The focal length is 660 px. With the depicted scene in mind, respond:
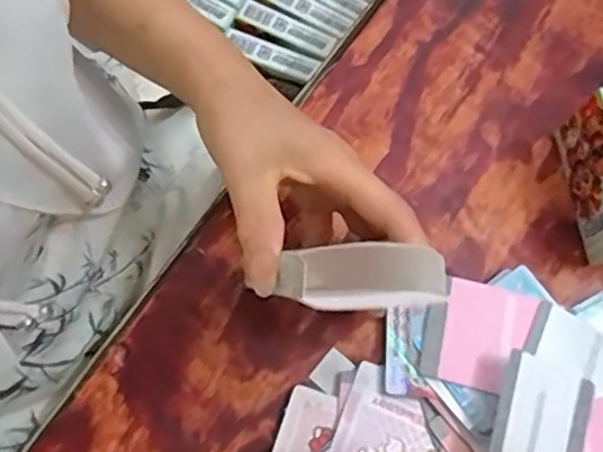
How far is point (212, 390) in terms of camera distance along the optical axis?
390mm

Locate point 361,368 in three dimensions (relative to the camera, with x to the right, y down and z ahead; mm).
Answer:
(35, 84, 393)

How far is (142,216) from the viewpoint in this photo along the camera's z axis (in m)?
0.441

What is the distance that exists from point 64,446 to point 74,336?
0.205 ft

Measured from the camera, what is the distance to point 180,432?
15.11 inches

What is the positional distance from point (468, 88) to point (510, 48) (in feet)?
0.145

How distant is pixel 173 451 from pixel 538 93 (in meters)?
0.329

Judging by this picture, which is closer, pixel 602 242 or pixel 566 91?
pixel 602 242

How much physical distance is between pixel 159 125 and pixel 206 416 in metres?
0.225

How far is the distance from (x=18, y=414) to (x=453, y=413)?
254 mm

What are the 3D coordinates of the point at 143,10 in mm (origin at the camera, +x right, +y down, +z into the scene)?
(-86, -117, 357)

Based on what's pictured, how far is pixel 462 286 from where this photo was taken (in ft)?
1.307

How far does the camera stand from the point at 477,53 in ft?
1.507

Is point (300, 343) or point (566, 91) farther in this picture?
point (566, 91)

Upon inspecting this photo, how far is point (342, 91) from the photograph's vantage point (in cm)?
44.5

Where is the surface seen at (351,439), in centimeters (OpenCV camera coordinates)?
(2.8, 12.1, 37.5)

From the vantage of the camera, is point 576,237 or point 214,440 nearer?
point 214,440

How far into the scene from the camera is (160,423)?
385mm

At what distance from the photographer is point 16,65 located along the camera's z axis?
0.246m

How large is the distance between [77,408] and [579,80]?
38.8 centimetres

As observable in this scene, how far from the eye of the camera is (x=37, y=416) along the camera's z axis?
0.396 metres
